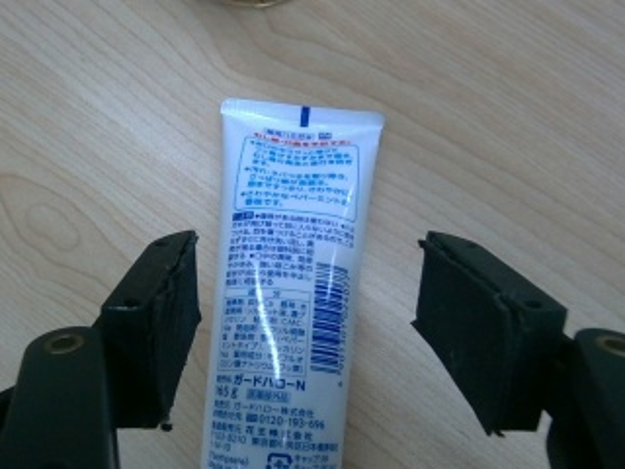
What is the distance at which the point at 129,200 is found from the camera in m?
0.155

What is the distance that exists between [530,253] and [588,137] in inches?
2.12

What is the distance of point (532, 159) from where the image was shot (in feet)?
0.562

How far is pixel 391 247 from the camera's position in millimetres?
159

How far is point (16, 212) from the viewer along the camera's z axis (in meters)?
0.151

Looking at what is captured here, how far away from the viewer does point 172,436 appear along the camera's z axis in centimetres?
13.8

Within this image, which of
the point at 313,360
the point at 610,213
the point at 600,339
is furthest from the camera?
the point at 610,213

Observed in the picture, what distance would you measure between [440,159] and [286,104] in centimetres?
6.4

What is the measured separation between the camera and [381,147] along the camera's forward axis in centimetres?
16.8

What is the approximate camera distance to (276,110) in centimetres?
15.9

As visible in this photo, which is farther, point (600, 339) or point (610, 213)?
point (610, 213)

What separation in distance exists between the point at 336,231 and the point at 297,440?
0.205ft

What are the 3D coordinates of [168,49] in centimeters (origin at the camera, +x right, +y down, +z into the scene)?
(-6.0, -7.7, 17.1)

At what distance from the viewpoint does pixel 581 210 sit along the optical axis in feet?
0.551

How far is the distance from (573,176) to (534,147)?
0.70 inches

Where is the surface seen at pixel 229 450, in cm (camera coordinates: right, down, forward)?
(-2.4, 6.2, 12.0)

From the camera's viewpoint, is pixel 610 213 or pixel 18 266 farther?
pixel 610 213
